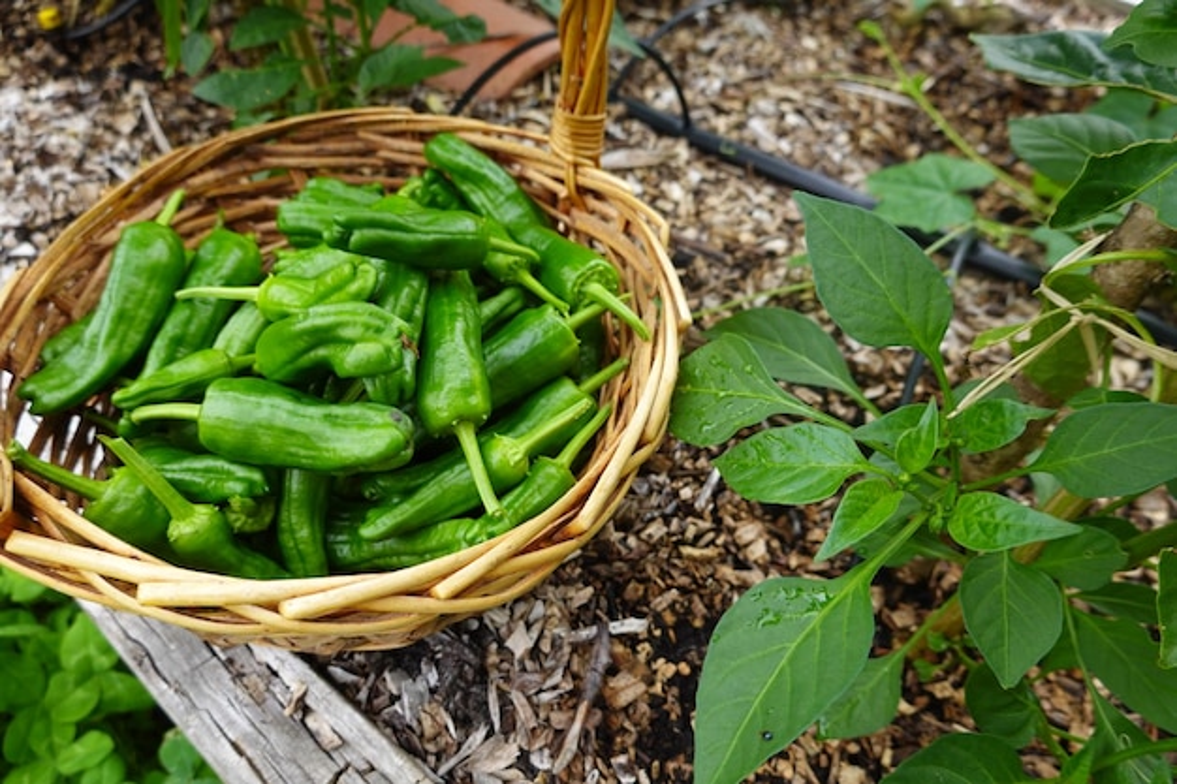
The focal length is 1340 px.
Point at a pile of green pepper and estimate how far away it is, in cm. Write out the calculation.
Location: (341, 376)
Edge pixels: (8, 455), (628, 309)
Apparent size = sqrt((628 - 8)**2 + (455 - 309)**2) = 637 px
Real size ~ 21.7 cm
Depth = focal length * real size / apparent size = 1340 * 21.7 / 637 = 45.6 cm
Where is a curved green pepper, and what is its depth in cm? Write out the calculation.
Location: (292, 429)
Edge pixels: (134, 410), (412, 444)
Apparent size = sqrt((412 - 134)**2 + (444 - 410)**2) = 280 px
Real size ~ 9.0 cm
Depth = focal length * real size / apparent size = 1340 * 9.0 / 280 = 43.1 cm
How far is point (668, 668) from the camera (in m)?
0.470
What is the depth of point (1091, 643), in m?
0.422
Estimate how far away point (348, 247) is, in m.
0.467
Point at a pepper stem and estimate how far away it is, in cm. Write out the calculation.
Location: (478, 467)
Edge pixels: (461, 422), (495, 516)
Apparent size = sqrt((495 - 461)**2 + (516 - 422)**2) = 100 px
Real size ~ 3.2 cm
Depth = focal length * real size / apparent size = 1340 * 3.2 / 100 = 42.9 cm
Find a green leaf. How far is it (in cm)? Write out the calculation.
Location: (875, 277)
Edge pixels: (796, 194), (939, 356)
Apparent size = sqrt((939 - 796)**2 + (356 - 194)**2) = 216 px
Real size ~ 6.7 cm
Depth = focal length * real size / apparent size = 1340 * 6.7 / 216 = 41.6 cm
